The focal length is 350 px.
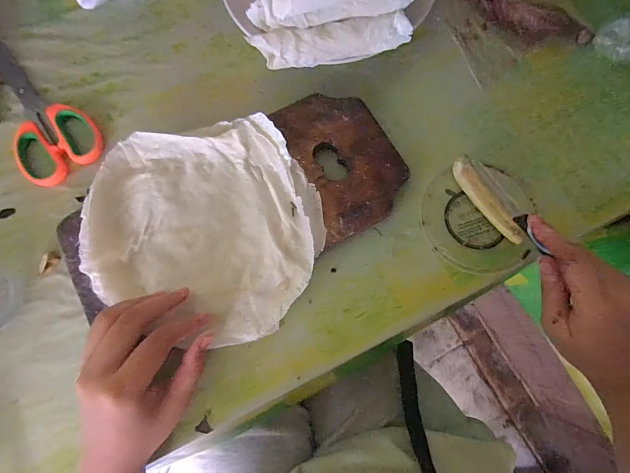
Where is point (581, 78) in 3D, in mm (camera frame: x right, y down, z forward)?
(268, -159, 356)

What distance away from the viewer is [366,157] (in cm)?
32.6

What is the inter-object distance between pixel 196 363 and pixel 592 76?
1.496 ft

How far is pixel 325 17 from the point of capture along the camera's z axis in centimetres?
30.3

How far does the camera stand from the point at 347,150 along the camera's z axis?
1.076 feet

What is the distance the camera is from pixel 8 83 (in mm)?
357

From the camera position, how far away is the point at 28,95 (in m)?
0.357

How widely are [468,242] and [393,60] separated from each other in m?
0.199

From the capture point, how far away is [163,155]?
321mm

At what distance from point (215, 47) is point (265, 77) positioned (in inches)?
2.67

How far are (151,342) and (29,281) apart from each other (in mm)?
164

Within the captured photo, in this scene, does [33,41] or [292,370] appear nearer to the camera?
[292,370]

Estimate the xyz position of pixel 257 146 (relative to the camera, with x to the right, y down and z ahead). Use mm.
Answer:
(-52, -82, 320)

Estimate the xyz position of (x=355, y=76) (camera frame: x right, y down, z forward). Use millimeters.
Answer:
(41, -162, 359)

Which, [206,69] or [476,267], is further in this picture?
[206,69]

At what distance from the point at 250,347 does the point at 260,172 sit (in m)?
0.153

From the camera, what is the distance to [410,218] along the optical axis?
0.322m

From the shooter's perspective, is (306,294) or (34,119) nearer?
(306,294)

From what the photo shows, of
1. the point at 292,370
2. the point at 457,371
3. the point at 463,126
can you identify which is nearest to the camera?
the point at 292,370

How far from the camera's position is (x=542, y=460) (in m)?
0.913

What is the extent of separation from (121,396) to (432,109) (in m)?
0.353

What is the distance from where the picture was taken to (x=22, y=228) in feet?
1.093

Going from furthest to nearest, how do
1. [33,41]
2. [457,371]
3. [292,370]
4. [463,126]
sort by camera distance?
1. [457,371]
2. [33,41]
3. [463,126]
4. [292,370]
